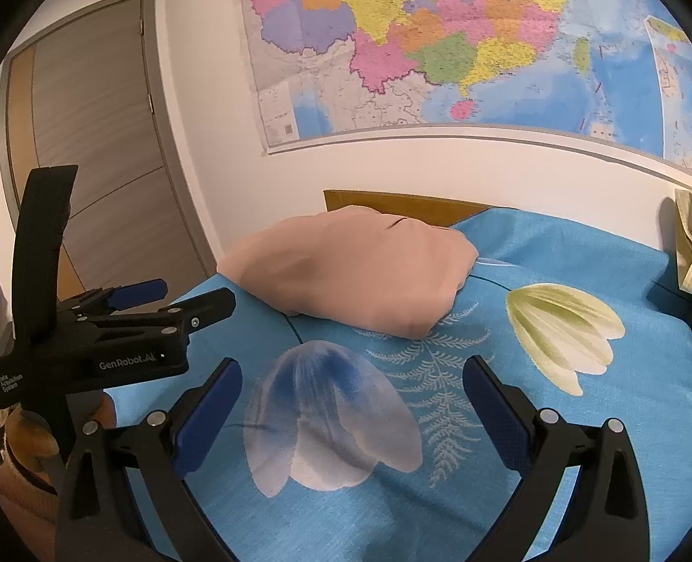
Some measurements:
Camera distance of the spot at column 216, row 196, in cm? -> 102.5 centimetres.
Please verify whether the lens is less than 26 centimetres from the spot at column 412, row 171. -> Nope.
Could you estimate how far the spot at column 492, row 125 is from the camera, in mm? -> 273 millimetres.
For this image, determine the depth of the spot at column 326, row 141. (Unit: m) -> 0.486 metres.
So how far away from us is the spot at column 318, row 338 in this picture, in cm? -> 24.3 centimetres.
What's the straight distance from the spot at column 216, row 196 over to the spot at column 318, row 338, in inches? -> 40.3 inches.
